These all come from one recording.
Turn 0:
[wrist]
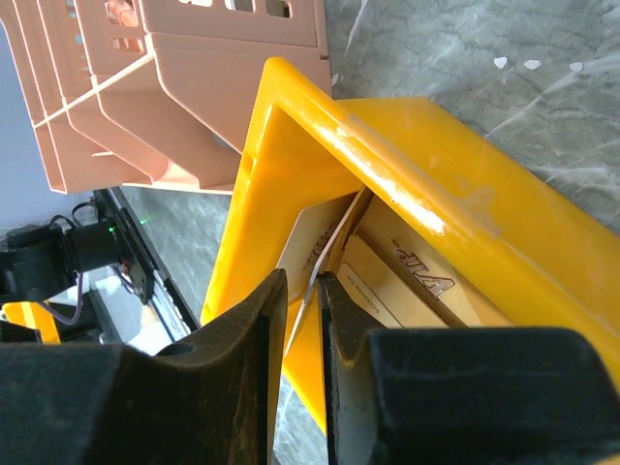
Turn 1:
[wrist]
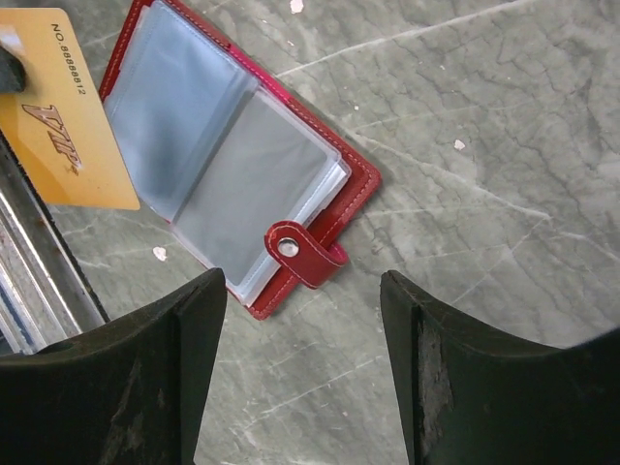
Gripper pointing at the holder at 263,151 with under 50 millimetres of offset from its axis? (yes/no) yes
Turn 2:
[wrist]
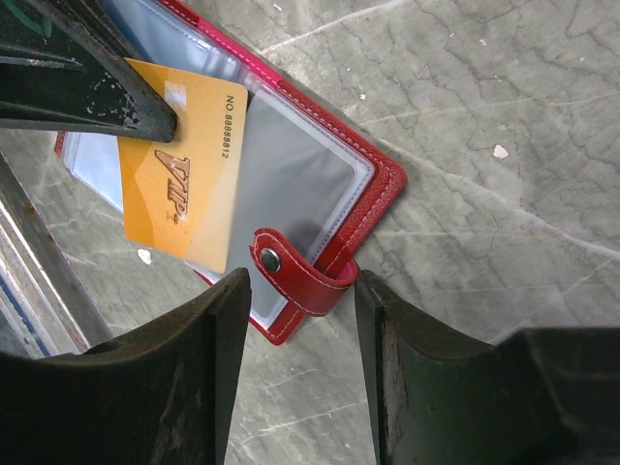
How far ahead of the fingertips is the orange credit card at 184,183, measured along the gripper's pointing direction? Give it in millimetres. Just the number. 35
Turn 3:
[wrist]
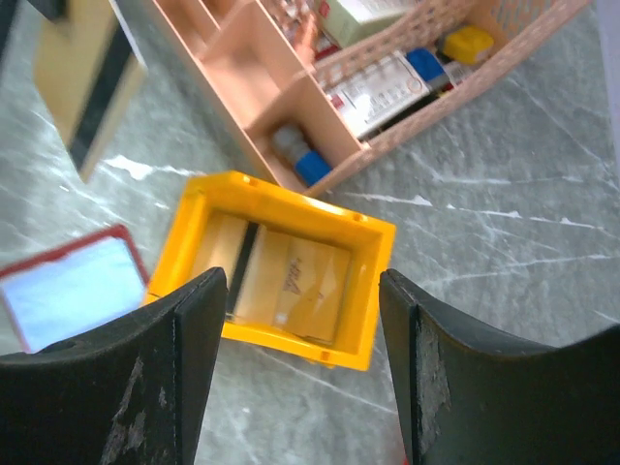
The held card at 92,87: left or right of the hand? left
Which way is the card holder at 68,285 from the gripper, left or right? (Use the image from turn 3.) left
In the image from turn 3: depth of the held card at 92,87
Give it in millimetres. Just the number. 125
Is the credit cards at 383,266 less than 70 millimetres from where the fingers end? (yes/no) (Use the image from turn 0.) yes
